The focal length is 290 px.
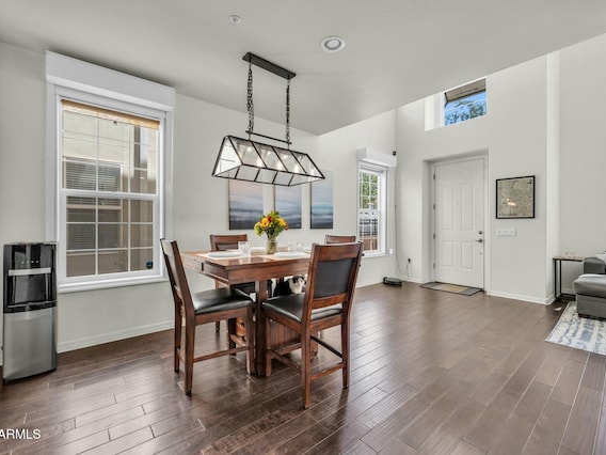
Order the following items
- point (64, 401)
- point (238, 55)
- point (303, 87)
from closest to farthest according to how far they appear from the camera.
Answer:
point (64, 401), point (238, 55), point (303, 87)

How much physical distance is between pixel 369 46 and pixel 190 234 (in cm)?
269

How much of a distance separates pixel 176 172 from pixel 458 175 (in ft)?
16.0

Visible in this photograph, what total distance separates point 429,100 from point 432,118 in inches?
12.9

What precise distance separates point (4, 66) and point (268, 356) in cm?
325

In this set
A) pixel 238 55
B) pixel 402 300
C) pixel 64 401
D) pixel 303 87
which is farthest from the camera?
pixel 402 300

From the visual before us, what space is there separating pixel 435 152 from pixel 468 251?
194cm

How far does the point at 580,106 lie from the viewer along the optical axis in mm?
4499

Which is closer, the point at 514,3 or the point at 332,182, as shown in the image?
the point at 514,3

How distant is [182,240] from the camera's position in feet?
11.3

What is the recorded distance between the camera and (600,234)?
4346mm

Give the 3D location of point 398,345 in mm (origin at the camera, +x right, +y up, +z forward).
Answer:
(921, -1136, 2820)

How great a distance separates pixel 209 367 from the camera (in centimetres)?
240

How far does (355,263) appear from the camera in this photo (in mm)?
2077

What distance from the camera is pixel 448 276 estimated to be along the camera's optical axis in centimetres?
564

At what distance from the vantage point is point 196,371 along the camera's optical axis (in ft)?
7.73

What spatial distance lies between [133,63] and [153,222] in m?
1.59

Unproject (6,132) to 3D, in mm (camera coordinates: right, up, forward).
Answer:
(-2486, 794, 2479)

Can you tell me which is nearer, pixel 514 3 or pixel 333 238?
pixel 514 3

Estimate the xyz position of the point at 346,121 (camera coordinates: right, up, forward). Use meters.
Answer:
(0.62, 1.53, 4.22)

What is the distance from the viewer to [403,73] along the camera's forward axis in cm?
290

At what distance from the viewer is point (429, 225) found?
5.85m

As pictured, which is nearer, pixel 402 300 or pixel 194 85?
pixel 194 85
